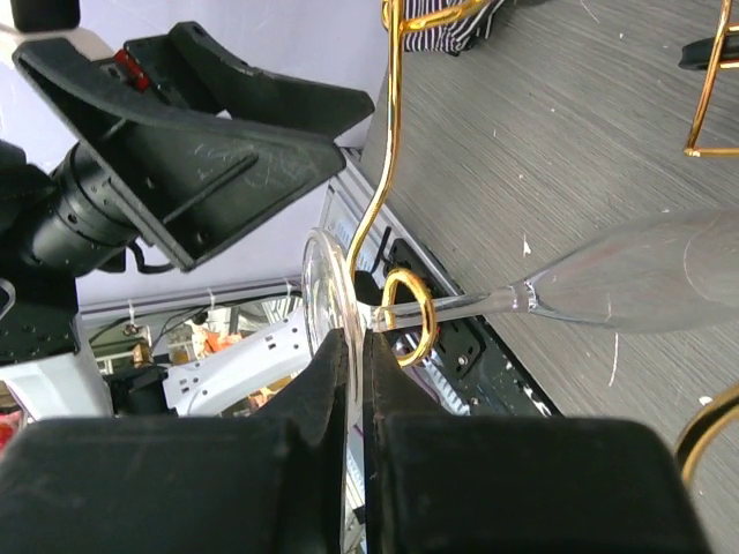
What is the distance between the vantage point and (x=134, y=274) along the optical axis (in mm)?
745

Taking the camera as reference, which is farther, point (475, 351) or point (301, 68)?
point (301, 68)

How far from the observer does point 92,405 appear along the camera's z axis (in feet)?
1.249

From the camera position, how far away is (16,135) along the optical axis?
524 millimetres

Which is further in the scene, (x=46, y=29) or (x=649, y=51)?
(x=649, y=51)

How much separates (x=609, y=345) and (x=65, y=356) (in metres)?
0.425

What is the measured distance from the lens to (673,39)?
1.013 feet

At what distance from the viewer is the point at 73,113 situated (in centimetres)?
16.8

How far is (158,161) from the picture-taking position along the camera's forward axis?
18.5cm

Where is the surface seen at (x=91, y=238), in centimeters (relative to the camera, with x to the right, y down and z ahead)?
(-15.2, -2.5, 25.1)

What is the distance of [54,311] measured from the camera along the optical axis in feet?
0.924

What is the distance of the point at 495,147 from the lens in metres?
0.458

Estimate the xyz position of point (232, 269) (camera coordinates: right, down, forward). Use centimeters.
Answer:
(-23.8, -2.3, 82.6)

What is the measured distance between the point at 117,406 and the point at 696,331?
532 millimetres

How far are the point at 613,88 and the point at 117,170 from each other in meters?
0.354

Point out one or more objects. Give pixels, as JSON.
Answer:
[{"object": "bowl", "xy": [647, 277]}]

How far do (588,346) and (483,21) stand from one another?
31.6 centimetres

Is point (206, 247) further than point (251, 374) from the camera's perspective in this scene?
No
